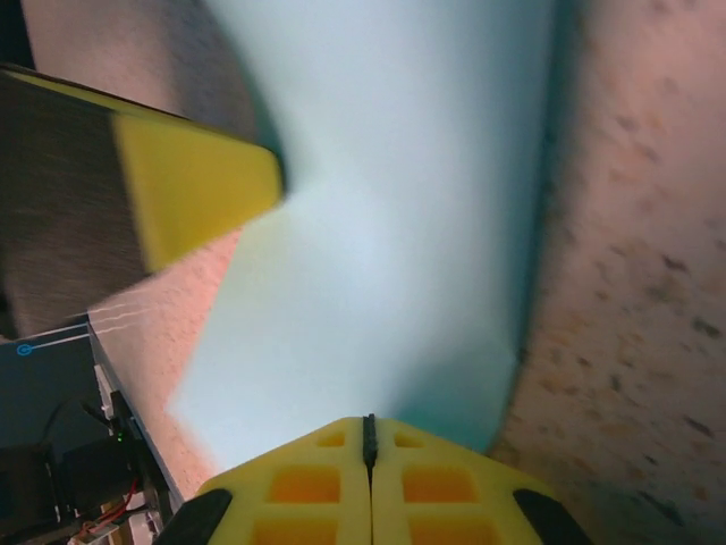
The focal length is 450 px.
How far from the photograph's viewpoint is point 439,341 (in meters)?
0.088

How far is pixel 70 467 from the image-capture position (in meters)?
0.424

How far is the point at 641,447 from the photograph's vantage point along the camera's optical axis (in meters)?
0.061

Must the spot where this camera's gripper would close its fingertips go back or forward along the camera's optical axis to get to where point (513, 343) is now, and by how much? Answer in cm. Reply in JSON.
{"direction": "back", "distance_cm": 1.9}

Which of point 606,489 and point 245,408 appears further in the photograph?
point 245,408

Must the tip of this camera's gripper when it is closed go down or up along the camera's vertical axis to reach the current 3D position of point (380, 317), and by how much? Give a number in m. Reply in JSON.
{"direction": "up", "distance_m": 0.025}

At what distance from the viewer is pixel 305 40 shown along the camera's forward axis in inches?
4.02

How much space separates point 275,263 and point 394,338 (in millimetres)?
55

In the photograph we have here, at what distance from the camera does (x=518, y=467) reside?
3.08 inches

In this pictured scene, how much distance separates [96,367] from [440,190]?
2.520 ft

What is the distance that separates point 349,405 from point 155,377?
268mm

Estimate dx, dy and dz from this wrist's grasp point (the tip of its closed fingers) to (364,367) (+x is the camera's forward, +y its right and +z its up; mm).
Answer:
(16, -1, 12)

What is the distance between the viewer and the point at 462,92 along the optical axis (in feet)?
0.236

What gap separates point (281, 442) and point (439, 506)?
117 millimetres

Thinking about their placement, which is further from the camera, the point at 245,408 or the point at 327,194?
the point at 245,408

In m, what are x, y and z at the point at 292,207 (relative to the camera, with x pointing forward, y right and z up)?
(0.122, -0.020, 0.019)

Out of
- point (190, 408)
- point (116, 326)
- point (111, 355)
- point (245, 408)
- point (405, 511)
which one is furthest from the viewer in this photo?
point (111, 355)

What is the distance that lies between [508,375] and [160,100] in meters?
0.189

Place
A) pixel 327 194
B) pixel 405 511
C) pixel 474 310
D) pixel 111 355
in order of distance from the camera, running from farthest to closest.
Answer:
pixel 111 355 → pixel 327 194 → pixel 474 310 → pixel 405 511

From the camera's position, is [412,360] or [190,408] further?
[190,408]

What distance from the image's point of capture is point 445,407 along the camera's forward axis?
0.295 ft

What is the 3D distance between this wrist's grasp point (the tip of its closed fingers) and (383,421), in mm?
10

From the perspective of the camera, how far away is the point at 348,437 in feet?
0.262

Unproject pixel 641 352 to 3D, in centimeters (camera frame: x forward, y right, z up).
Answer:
(5.8, 3.7, -1.0)

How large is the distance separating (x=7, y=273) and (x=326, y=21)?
8.8 cm

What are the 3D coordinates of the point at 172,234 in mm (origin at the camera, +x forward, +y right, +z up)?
(100, -43, 10)

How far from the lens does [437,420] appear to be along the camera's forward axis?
0.093m
